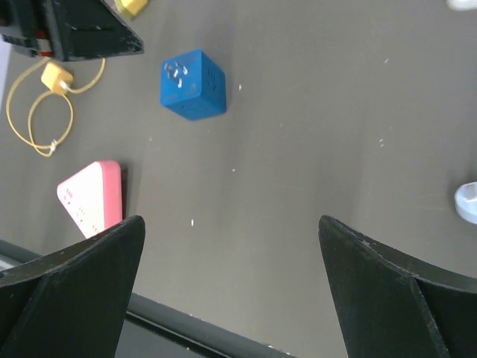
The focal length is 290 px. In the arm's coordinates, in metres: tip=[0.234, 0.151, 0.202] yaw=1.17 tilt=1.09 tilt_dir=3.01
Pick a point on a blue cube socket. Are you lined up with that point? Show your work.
Blue cube socket: pixel (192, 81)
Spot straight below the gripper: (311, 224)
Error right in the picture ≈ -0.115 m
Error up in the picture ≈ 0.160 m
Picture right, in the arm's axes = (cos(yaw), sin(yaw)) = (cos(1.17), sin(1.17)) = (0.390, 0.921)
Picture up, in the arm's axes = (-sin(yaw), cos(yaw)) = (-0.921, 0.390)
Move = error right · picture right + error up · picture up = -0.115 · (0.390, 0.921) + 0.160 · (-0.921, 0.390) = (-0.192, -0.044) m
Target = tip + move = (0.234, 0.151) + (-0.192, -0.044) = (0.042, 0.107) m
Distance to move = √((-0.192)² + (-0.044)²) = 0.197 m
Lined up (within 0.02 m)? 0.197 ≥ 0.02, so no
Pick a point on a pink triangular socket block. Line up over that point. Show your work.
Pink triangular socket block: pixel (90, 197)
Spot straight below the gripper: (311, 224)
Error right in the picture ≈ -0.305 m
Error up in the picture ≈ 0.036 m
Picture right, in the arm's axes = (cos(yaw), sin(yaw)) = (cos(1.17), sin(1.17)) = (0.390, 0.921)
Picture up, in the arm's axes = (-sin(yaw), cos(yaw)) = (-0.921, 0.390)
Move = error right · picture right + error up · picture up = -0.305 · (0.390, 0.921) + 0.036 · (-0.921, 0.390) = (-0.152, -0.267) m
Target = tip + move = (0.234, 0.151) + (-0.152, -0.267) = (0.082, -0.116) m
Distance to move = √((-0.152)² + (-0.267)²) = 0.307 m
Lined up already (within 0.02 m)? 0.307 ≥ 0.02, so no
